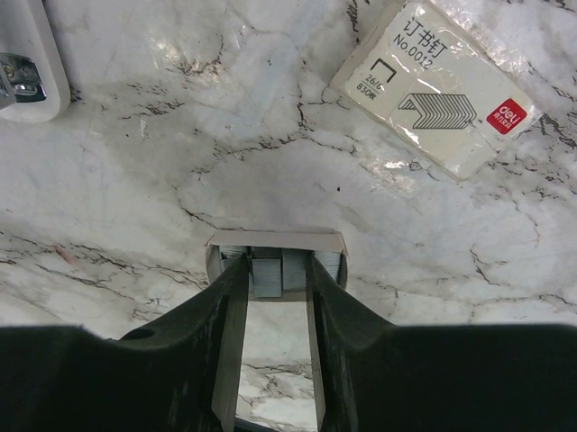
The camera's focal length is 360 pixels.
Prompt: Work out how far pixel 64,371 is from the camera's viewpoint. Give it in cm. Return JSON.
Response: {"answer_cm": 3.3}

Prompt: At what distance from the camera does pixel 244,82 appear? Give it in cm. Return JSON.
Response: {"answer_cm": 11.7}

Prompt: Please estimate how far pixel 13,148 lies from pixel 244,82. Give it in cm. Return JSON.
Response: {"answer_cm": 9.5}

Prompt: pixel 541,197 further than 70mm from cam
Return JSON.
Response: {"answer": true}

